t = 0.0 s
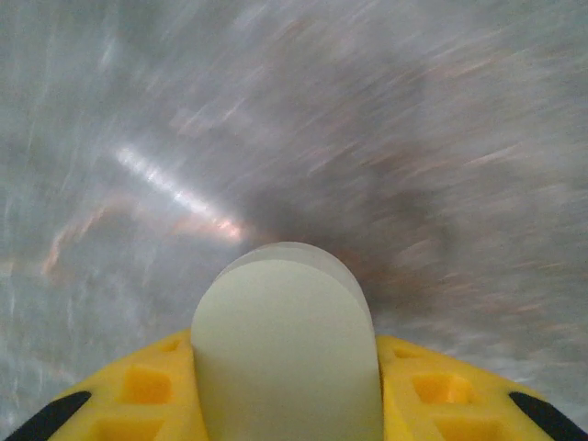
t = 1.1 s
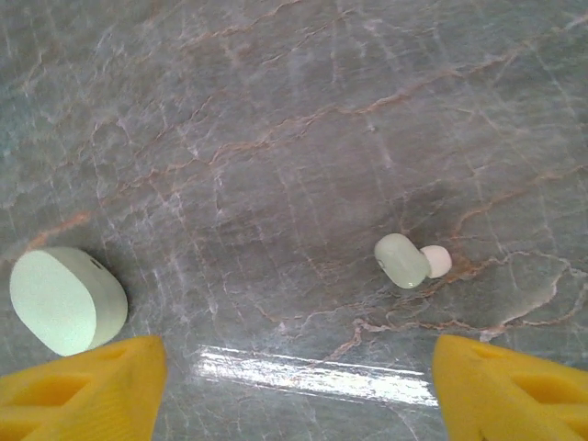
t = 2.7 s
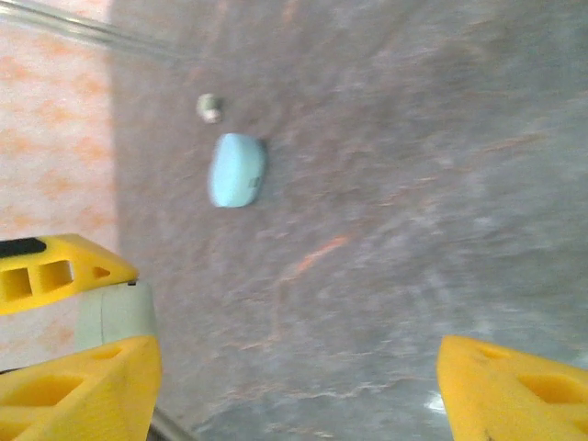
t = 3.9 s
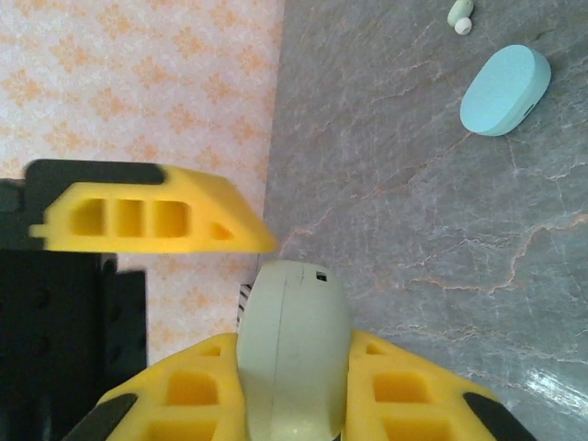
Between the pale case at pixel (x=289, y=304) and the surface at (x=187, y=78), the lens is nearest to the pale case at pixel (x=289, y=304).
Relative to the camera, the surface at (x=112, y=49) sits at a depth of 62.5 cm.
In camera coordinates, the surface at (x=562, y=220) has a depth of 21.8 cm.
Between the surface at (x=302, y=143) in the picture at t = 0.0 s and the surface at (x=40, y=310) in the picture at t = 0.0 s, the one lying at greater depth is the surface at (x=40, y=310) in the picture at t = 0.0 s.
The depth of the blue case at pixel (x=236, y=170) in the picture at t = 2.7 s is 26.6 cm.
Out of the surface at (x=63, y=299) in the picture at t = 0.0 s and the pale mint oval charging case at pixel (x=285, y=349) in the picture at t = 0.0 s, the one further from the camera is the surface at (x=63, y=299) in the picture at t = 0.0 s.
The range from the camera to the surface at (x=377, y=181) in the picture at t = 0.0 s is 9.4 cm.
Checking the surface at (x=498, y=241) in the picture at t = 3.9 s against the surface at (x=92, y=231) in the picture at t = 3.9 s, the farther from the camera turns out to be the surface at (x=498, y=241) in the picture at t = 3.9 s.
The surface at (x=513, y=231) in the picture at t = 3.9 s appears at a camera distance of 24.5 cm.
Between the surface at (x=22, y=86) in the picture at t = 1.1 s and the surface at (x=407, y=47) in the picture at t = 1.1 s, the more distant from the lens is the surface at (x=22, y=86) in the picture at t = 1.1 s.
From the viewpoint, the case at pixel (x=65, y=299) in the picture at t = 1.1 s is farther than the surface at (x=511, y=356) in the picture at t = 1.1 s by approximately 9.1 cm.
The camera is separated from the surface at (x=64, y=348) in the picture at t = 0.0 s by 13.2 cm.
